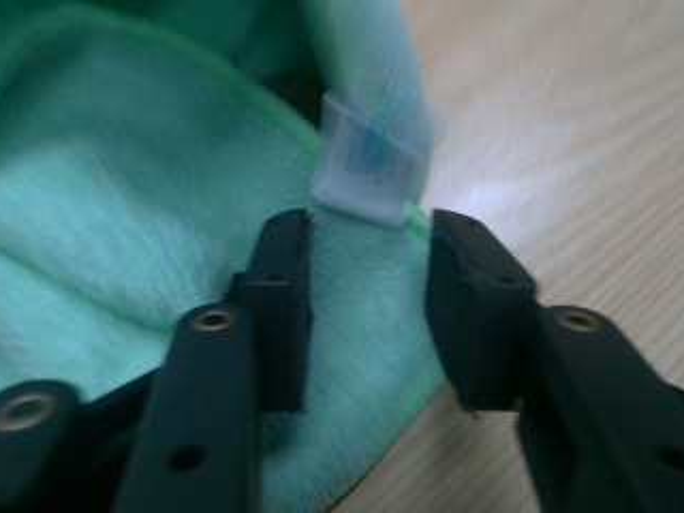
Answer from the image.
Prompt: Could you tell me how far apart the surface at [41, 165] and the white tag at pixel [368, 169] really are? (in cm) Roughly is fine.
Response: 7

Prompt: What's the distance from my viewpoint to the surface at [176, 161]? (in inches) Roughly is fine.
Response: 4

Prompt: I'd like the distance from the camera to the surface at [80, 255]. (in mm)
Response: 95

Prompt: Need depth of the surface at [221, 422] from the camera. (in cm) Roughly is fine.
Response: 5

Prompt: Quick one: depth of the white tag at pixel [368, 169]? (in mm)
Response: 104

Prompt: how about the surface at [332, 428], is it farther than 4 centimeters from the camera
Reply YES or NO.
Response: YES.

